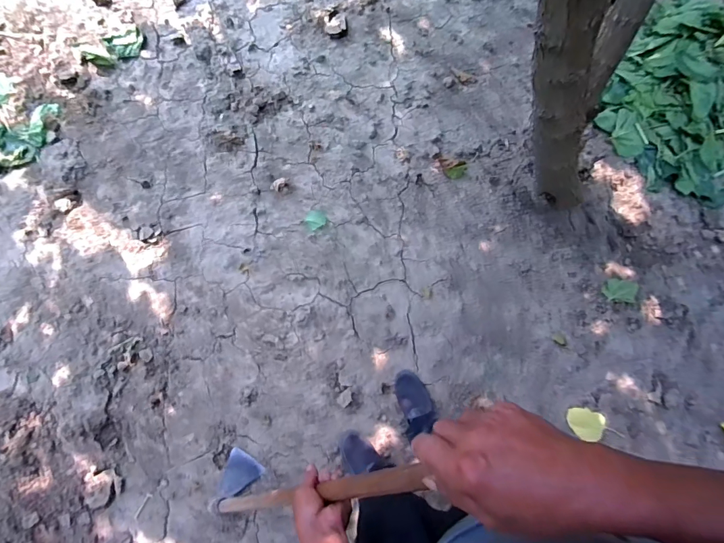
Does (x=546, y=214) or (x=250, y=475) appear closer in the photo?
(x=250, y=475)

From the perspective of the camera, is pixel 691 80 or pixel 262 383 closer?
pixel 262 383

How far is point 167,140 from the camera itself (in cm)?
148.3

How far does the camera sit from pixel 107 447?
1211 mm

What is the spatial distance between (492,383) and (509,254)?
46.2 cm

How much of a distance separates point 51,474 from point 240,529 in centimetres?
58.2

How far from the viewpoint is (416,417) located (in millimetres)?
1225

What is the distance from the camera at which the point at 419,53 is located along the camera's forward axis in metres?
1.631

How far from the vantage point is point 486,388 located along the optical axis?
1358mm

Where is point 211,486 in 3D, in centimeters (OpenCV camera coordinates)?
(-45.7, 65.1, 121.6)

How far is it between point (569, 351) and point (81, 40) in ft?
7.077

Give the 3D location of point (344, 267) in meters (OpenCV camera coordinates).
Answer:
(-0.061, -0.013, 1.378)

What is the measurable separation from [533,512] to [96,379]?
1361 mm

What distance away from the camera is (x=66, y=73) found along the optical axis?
1501 mm

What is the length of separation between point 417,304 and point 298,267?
1.412 feet

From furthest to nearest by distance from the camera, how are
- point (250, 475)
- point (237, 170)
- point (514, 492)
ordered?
1. point (237, 170)
2. point (250, 475)
3. point (514, 492)

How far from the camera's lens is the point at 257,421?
127.5 cm

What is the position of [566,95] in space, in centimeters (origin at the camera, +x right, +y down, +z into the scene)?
(35.2, -30.2, 68.9)

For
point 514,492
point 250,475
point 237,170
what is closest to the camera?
point 514,492

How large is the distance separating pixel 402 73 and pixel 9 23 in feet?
5.054

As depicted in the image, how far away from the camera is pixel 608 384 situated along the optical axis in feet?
4.578

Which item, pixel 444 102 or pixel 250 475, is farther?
pixel 444 102

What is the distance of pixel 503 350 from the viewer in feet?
4.582
